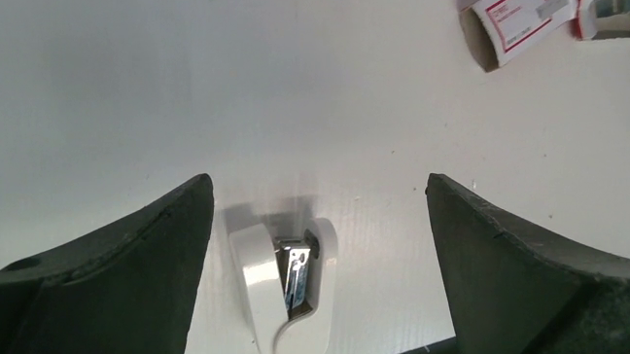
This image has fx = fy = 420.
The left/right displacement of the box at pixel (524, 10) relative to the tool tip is 4.4 inches to the right.
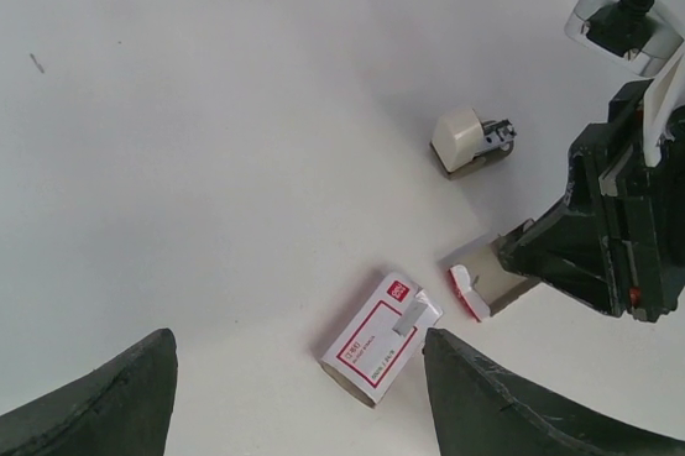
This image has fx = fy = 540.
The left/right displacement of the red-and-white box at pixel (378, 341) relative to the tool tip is 1.6 inches to the right.
